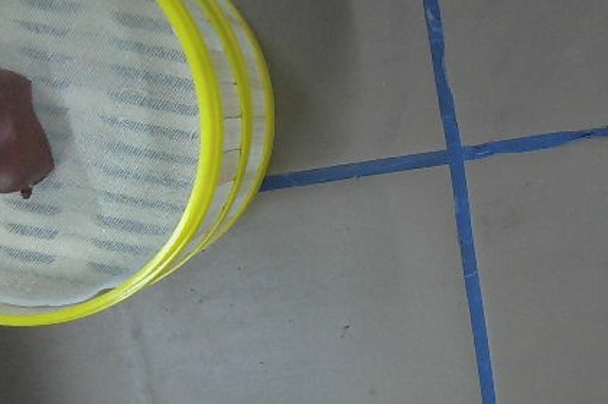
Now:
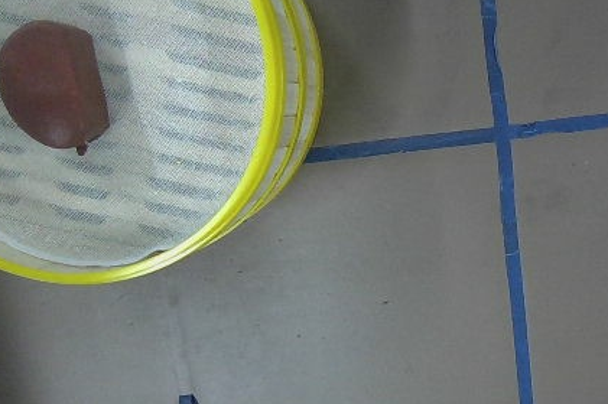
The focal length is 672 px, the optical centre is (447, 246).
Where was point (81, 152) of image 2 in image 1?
[26, 195]
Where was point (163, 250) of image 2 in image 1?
[112, 287]
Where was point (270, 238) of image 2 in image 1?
[229, 267]
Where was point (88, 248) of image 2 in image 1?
[39, 288]
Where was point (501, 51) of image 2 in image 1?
[450, 74]
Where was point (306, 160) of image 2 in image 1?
[261, 189]
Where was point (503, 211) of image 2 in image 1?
[459, 232]
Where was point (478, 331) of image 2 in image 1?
[440, 352]
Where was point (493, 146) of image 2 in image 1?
[446, 168]
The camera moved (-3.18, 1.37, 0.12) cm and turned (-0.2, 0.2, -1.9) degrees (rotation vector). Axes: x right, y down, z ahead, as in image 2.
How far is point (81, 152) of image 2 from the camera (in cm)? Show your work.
Match in image 1: (26, 195)
Lens distortion: small
Without the rotation = (26, 195) rotated by (0.2, -0.2, 1.9) degrees = (25, 179)
Disparity in x = 25 - 81 = -56 px
Pixels from centre = 25 - 447 = -422 px
Depth = (focal length · move right - pixels from centre · move ahead) / disparity = (672 · (-3.18) - (-422) · 0.12) / (-56) = (-2136.96 - (-50.64)) / (-56) = -2086.32 / (-56) = 37.3 cm
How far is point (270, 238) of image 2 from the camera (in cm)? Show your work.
Match in image 1: (229, 267)
Lens distortion: small
Without the rotation = (229, 267) rotated by (0.2, -0.2, 1.9) degrees = (226, 257)
Disparity in x = 226 - 270 = -44 px
Pixels from centre = 226 - 447 = -221 px
Depth = (focal length · move right - pixels from centre · move ahead) / disparity = (672 · (-3.18) - (-221) · 0.12) / (-44) = (-2136.96 - (-26.52)) / (-44) = -2110.44 / (-44) = 48.0 cm
